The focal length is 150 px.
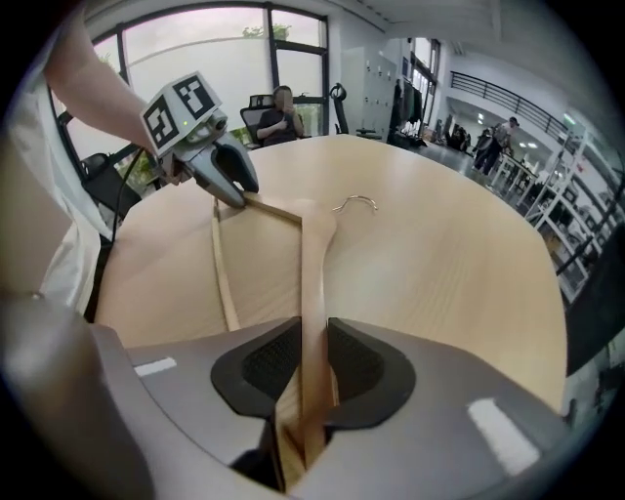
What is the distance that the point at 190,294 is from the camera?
13.3 cm

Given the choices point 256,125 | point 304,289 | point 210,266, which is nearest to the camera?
point 304,289

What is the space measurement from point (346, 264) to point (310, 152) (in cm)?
41.4

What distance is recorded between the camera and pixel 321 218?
175 millimetres

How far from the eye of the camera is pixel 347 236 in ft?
0.598

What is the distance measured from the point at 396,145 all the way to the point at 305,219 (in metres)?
3.819

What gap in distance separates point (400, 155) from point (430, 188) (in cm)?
25.0

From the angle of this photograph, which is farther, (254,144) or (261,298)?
(254,144)

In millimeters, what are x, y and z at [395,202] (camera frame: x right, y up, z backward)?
(144, 76, -238)

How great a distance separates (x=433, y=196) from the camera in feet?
0.848

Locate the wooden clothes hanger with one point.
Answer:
(315,274)

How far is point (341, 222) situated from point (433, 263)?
0.436 feet

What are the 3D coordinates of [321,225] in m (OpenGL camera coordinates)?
(0.009, 0.023, -0.167)

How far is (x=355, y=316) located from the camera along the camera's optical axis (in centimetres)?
12.8

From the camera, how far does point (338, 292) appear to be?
0.136m

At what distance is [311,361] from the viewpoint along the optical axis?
99 millimetres

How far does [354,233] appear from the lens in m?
0.187

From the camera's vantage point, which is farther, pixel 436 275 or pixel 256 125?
pixel 256 125
